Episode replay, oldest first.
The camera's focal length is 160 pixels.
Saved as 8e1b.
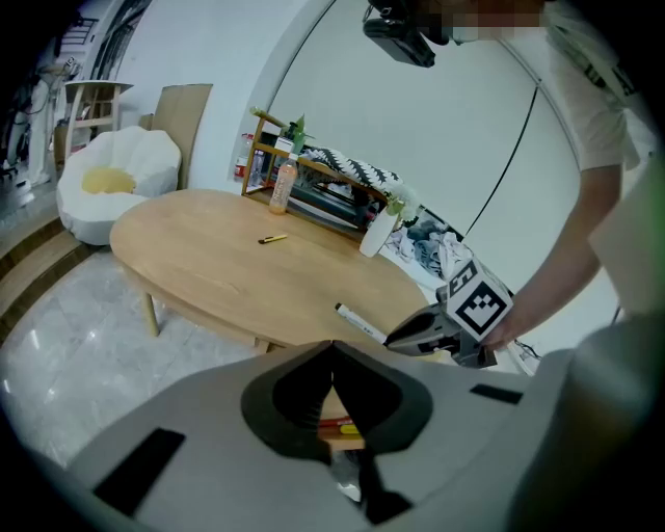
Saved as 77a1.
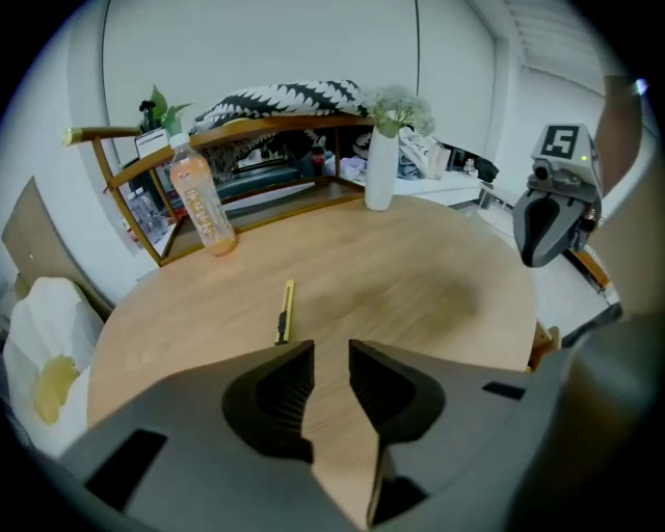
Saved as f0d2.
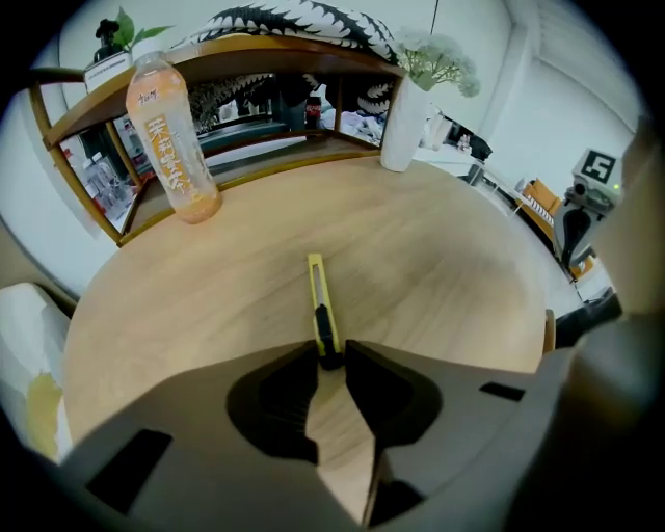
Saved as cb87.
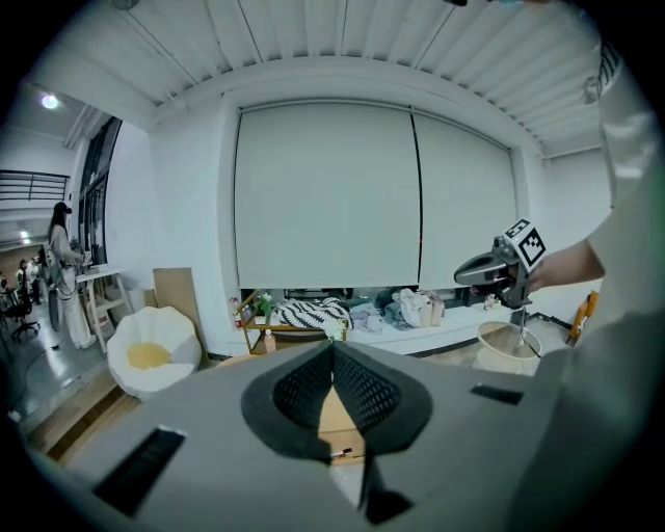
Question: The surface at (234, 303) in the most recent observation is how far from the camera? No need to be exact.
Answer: It's about 1268 millimeters away.

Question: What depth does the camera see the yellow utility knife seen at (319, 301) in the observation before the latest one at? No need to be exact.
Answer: 126 millimeters, roughly.

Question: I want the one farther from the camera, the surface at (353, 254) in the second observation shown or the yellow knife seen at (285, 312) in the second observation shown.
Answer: The surface at (353, 254) in the second observation shown is more distant.

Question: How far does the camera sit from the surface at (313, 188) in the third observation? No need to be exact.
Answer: Maybe 230 millimeters.

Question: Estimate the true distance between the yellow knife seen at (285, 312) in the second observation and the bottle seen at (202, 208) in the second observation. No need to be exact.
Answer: They're about 215 millimeters apart.

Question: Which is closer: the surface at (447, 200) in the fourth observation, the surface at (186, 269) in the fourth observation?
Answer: Going with the surface at (186, 269) in the fourth observation.

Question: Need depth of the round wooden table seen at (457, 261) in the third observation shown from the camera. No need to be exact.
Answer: The depth is 174 millimeters.

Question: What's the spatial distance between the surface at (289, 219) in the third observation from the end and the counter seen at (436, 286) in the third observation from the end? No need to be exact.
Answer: 337 millimeters or so.

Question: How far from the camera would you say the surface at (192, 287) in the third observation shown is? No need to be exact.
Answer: Estimated at 123 millimeters.

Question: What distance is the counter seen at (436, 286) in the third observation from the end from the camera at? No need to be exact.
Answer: It's about 214 millimeters away.

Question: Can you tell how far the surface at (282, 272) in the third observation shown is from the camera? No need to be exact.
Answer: About 143 millimeters.

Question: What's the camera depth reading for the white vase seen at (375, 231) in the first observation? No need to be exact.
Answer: I'd say 560 millimeters.

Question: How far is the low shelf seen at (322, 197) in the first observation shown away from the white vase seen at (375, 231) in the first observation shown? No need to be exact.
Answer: Close to 790 millimeters.

